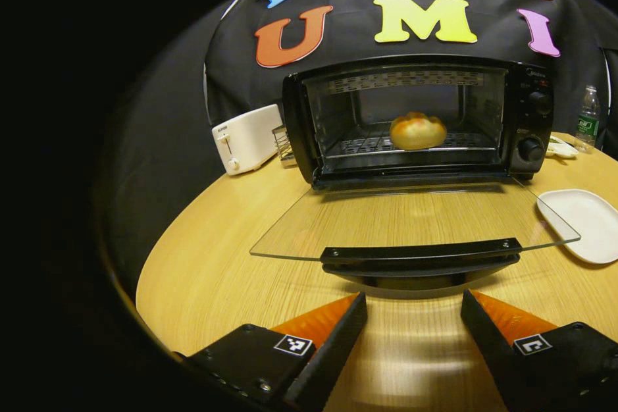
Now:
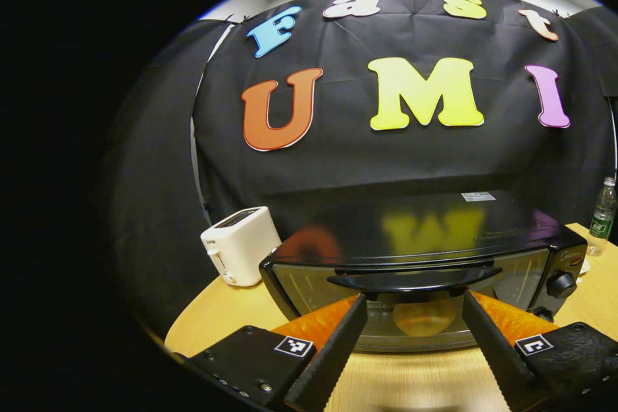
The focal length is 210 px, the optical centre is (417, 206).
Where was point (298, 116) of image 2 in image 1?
[309, 37]
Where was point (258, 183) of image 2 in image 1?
[267, 92]
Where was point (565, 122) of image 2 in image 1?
[555, 52]
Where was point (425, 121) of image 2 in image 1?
[424, 36]
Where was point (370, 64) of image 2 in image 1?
[375, 0]
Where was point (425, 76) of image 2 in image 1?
[424, 8]
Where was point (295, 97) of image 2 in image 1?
[306, 26]
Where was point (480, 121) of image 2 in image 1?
[474, 40]
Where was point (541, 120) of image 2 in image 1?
[531, 46]
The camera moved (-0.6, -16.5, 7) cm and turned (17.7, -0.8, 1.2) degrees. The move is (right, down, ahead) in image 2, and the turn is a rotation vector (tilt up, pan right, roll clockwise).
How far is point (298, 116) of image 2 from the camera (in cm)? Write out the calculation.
In image 1: (309, 37)
Lens distortion: too large to triangulate
Estimated depth ~ 48.3 cm
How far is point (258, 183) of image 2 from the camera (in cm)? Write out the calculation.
In image 1: (267, 92)
Lens distortion: too large to triangulate
Estimated depth ~ 50.7 cm
